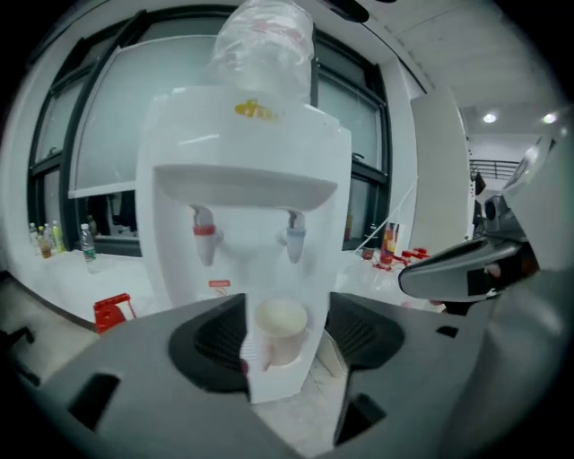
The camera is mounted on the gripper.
Prompt: Estimate depth: the red tap at (204, 243). Reply in plain English.
Response: It's about 0.126 m away.

Prompt: Please tell me the depth of the blue tap at (295, 241) as seen from the camera. Reply in plain English.
Response: I'd say 0.155 m.

Prompt: please estimate depth for point (215, 136)
Reply in plain English.
Response: Roughly 0.116 m from the viewpoint.

Prompt: What's the camera's distance to point (198, 194)? Reply in plain English.
Response: Point (198, 194) sits about 0.146 m away.

